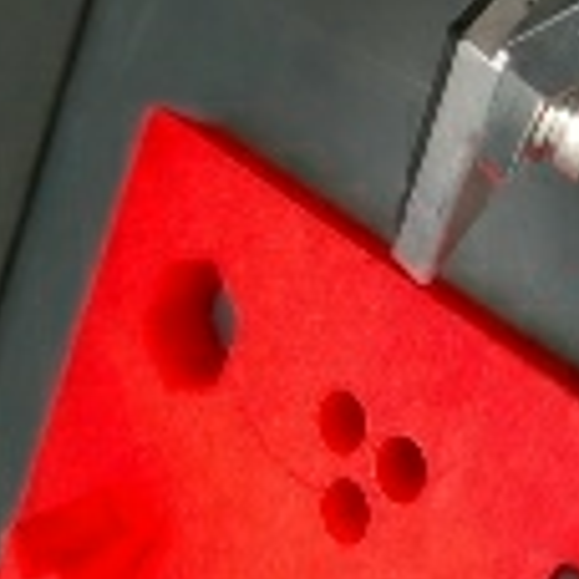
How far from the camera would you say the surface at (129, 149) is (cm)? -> Around 33.6 cm.
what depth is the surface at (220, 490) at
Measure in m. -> Somewhere near 0.267 m.
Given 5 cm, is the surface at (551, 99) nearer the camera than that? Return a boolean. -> False
